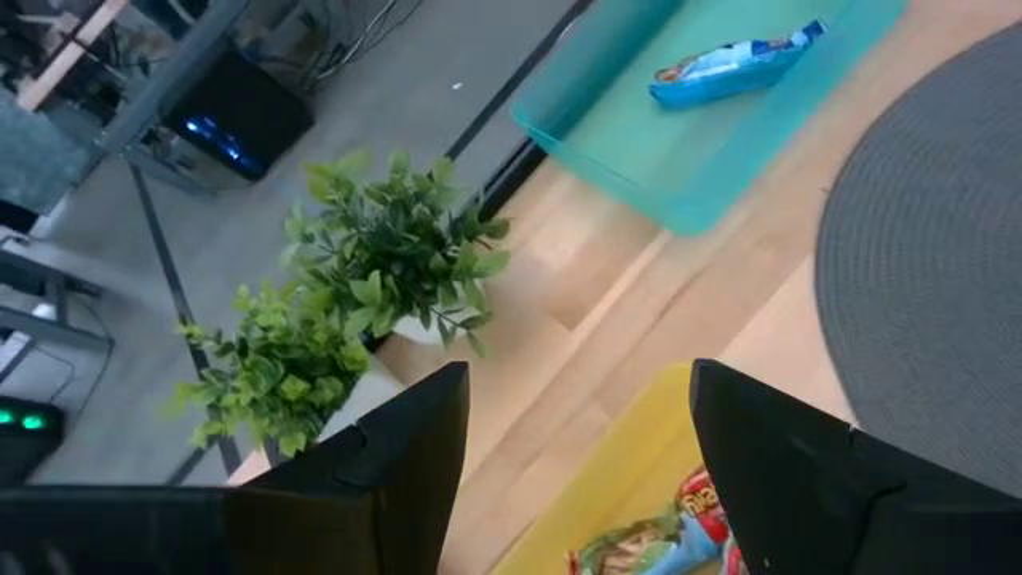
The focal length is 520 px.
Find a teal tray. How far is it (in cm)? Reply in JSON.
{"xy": [676, 160], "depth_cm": 41.1}
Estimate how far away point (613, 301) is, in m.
0.385
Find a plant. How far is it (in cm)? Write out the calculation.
Position in the image: (385, 254)
Opposite edges: (288, 232), (506, 262)
Size in the image = sqrt((506 - 288)^2 + (262 - 232)^2) = 220 px
Actual size ≈ 14.8 cm
Distance from the camera = focal length * actual size / size in the image = 520 * 14.8 / 220 = 35.0 cm
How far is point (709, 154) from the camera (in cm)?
39.8
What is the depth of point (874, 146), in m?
0.337
